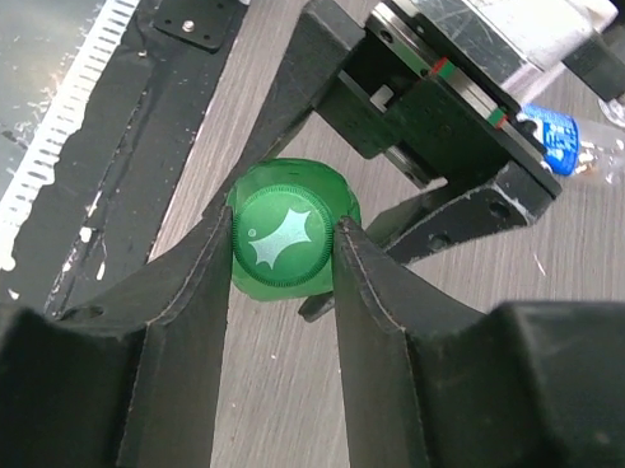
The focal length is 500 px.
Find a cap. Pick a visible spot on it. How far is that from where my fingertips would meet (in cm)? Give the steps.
Where the fingertips would meet: at (281, 223), depth ≈ 14.9 cm
Cap: at (281, 227), depth ≈ 14.1 cm
Forward = object depth − fingertip depth = 14.1 − 14.9 = -0.8 cm
Right of the fingertips ≈ 0.0 cm
Down from the fingertips ≈ 0.0 cm
Straight-line distance = √(forward² + right² + down²) = √((-0.8)² + 0.0² + 0.0²) = 0.8 cm
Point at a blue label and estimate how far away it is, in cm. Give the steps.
Pixel: (556, 132)
Opposite edges: (541, 108), (575, 166)
Span in pixels = √((575 − 541)² + (166 − 108)²) = 67 px
True span ≈ 6.9 cm
Depth = focal length × true span / span in pixels = 500 × 6.9 / 67 = 51.5 cm
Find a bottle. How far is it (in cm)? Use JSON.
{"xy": [587, 150], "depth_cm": 52.1}
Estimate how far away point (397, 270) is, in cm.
9.7
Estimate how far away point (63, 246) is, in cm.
40.8
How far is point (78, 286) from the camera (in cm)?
40.3
